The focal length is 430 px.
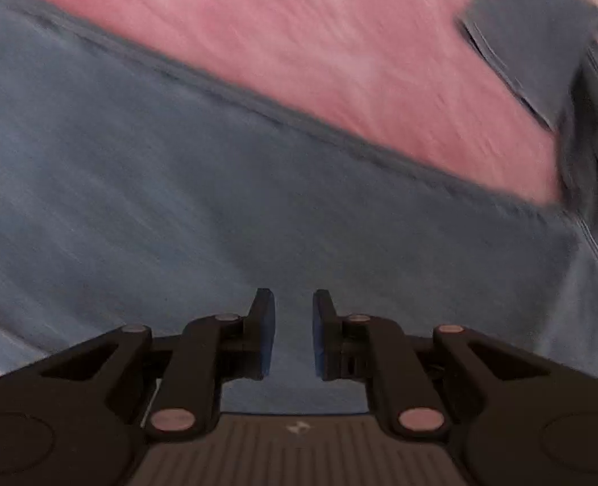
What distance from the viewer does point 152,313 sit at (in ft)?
0.585

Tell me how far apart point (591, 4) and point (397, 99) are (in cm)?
50.7

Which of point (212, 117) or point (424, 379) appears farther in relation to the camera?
point (212, 117)

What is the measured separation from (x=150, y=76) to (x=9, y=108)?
0.082 metres

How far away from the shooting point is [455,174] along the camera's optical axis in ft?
1.014

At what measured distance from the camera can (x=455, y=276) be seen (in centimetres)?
26.6

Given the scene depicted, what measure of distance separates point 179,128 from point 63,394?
0.173m

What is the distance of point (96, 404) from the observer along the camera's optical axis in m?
0.065

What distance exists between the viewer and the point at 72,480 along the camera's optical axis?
47 millimetres

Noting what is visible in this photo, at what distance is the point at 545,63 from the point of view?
432 millimetres

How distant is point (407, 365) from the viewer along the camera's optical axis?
8.4 centimetres

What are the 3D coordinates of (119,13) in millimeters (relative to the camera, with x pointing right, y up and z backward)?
(-116, 143, -223)

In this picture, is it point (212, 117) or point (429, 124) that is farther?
point (429, 124)

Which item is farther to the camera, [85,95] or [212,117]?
[212,117]

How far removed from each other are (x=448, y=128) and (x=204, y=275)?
246 mm

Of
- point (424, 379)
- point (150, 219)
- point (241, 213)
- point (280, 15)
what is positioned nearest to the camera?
point (424, 379)

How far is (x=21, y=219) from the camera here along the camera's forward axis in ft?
0.524

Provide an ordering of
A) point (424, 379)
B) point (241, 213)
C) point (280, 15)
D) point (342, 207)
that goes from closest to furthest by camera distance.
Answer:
1. point (424, 379)
2. point (241, 213)
3. point (342, 207)
4. point (280, 15)

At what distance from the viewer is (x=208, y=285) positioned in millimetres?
192

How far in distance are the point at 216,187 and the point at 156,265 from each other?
0.052 metres

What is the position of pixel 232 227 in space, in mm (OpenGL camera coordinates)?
(-33, 8, -206)

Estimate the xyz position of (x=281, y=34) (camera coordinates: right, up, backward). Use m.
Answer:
(-0.013, 0.148, -0.277)

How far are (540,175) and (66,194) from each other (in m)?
0.414
